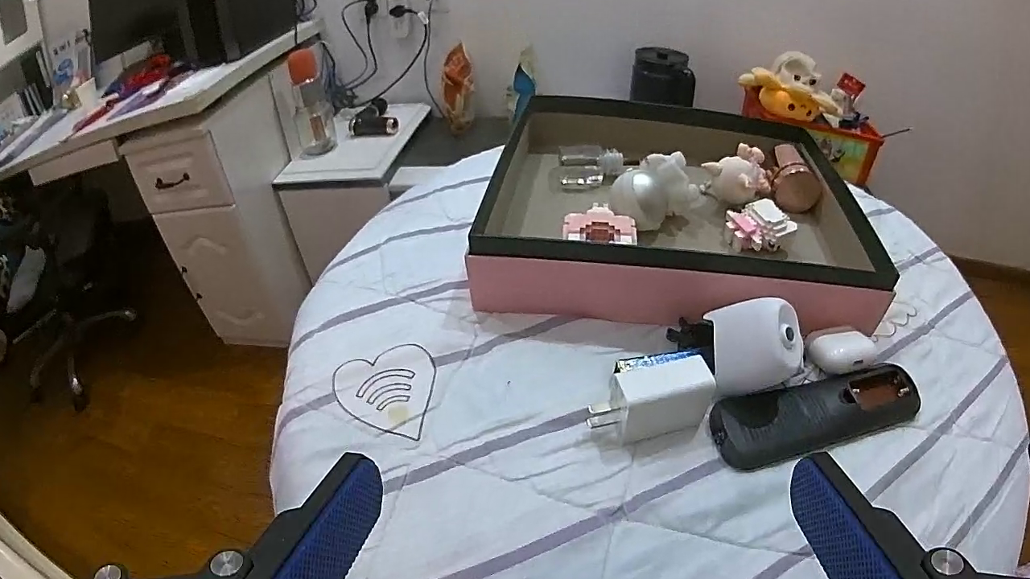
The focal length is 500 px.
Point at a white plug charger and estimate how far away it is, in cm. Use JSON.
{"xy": [667, 396], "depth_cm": 24.4}
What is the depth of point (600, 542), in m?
0.218
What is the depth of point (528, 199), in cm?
41.2
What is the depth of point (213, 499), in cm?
86.1
